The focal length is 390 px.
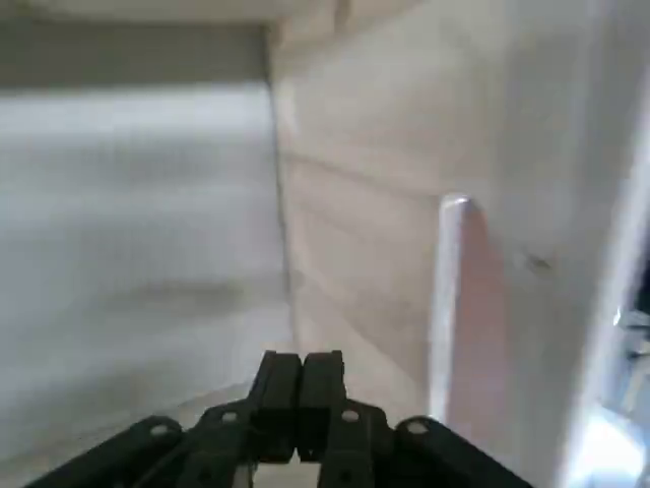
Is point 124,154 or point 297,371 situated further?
point 124,154

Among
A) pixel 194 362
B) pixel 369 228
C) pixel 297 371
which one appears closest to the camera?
pixel 297 371

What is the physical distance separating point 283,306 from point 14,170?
0.173 metres

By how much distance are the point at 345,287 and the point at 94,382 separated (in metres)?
0.169

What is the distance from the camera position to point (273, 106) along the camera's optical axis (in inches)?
9.35

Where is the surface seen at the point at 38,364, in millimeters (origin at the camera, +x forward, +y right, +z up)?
(226, -169, -68)

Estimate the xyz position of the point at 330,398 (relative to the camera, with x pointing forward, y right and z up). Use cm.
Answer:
(10.7, 0.1, -4.1)

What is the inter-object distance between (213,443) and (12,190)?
189mm

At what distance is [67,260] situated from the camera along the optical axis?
8.52 inches

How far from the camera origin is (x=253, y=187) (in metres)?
0.247

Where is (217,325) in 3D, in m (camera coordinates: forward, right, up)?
(0.266, -0.075, -0.053)

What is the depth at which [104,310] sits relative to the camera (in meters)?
0.233

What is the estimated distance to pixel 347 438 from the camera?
86 millimetres

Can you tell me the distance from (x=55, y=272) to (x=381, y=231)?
0.180m

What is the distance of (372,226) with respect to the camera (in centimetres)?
18.9

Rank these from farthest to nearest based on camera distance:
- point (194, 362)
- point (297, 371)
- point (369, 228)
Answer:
point (194, 362)
point (369, 228)
point (297, 371)

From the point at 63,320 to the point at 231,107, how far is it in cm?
15.7

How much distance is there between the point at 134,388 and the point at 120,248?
0.097m

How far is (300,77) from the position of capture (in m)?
0.216

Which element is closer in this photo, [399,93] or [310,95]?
[399,93]

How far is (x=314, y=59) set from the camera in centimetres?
20.0

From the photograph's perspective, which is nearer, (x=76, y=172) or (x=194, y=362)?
(x=76, y=172)

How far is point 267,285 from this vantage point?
10.73 inches
